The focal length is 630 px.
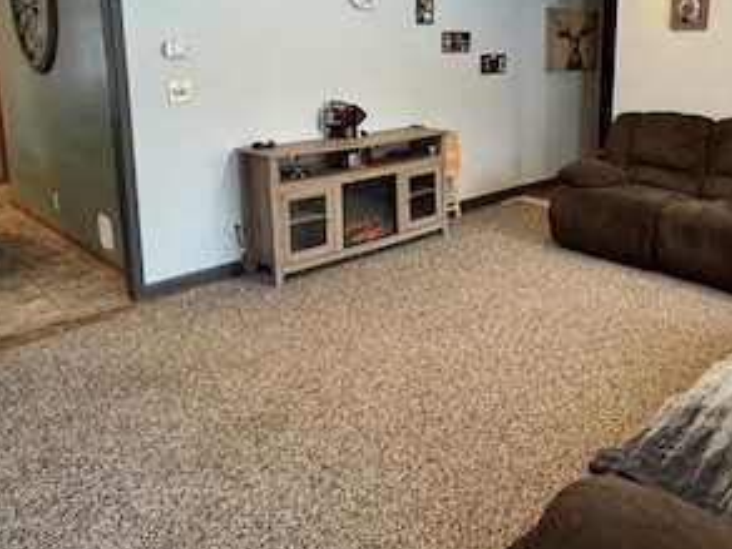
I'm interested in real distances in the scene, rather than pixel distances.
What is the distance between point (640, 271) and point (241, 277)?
253cm

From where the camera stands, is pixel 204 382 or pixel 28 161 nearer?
pixel 204 382

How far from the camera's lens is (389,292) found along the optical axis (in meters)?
3.88

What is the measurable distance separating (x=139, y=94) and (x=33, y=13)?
161 centimetres

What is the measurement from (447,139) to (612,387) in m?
2.51

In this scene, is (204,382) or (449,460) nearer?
(449,460)

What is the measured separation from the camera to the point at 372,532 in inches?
85.5

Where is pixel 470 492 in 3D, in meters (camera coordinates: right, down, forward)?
(0.38, 0.70, 2.27)

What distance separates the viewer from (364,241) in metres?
4.40

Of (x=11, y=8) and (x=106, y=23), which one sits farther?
(x=11, y=8)

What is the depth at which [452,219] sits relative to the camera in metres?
5.15

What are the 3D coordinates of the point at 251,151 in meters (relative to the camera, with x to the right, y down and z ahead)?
(-0.65, -0.78, 4.00)

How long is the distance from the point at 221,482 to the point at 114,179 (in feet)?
7.68

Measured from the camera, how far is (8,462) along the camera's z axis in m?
2.72

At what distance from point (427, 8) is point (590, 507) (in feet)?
13.6

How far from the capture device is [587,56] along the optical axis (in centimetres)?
594

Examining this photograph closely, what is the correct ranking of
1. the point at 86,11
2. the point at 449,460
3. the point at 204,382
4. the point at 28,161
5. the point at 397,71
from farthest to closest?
the point at 28,161, the point at 397,71, the point at 86,11, the point at 204,382, the point at 449,460

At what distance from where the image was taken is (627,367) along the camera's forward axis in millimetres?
2835

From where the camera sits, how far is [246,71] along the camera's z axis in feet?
13.0

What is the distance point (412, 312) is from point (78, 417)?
1.53 metres

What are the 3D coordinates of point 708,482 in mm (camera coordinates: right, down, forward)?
(849, 505, 1539)

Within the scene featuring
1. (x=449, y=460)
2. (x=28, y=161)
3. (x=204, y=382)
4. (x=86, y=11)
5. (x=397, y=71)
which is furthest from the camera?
(x=28, y=161)

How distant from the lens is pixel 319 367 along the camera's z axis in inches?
123
